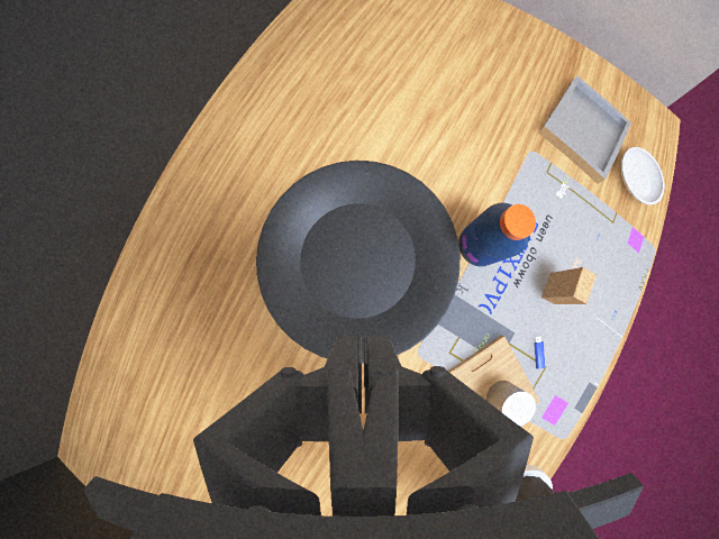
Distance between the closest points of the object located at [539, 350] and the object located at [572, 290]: 44 millimeters
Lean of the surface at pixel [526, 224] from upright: 90°
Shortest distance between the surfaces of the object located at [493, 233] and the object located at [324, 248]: 4 millimeters
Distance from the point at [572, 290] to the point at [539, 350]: 99 millimeters
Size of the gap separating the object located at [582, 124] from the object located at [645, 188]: 11 millimeters
